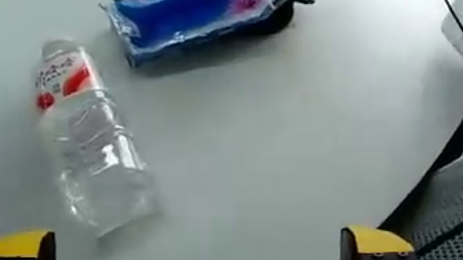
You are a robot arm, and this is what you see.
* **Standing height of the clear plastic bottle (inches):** 2.2
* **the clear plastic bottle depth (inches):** 5.6
